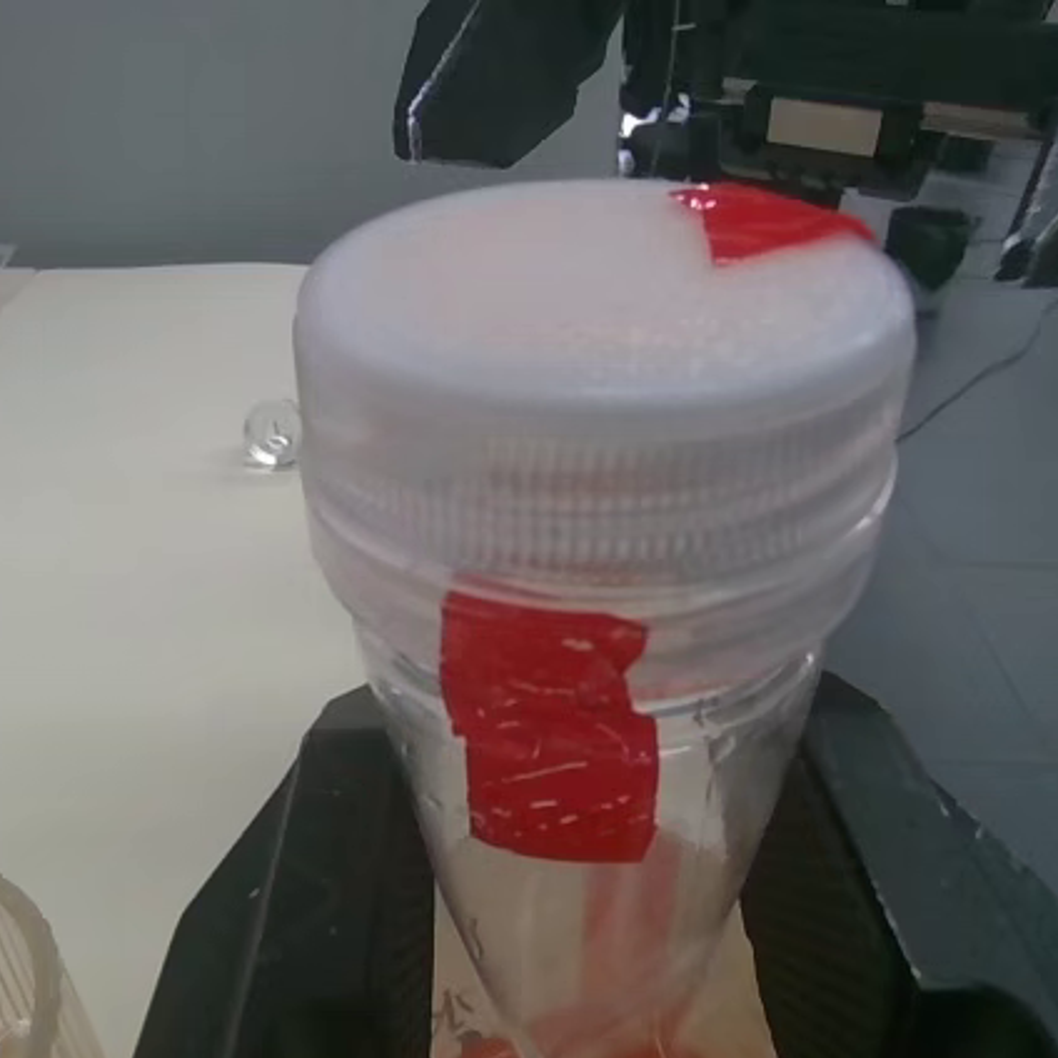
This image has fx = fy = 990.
> Would you mind estimating how wide the red tape strip seen at [562, 759] is? Use millimeters. Leave out the unit.
12
> Looking at this photo, what's the depth of the red tape strip seen at [562, 759]? Use millimeters. Leave out the unit.
59
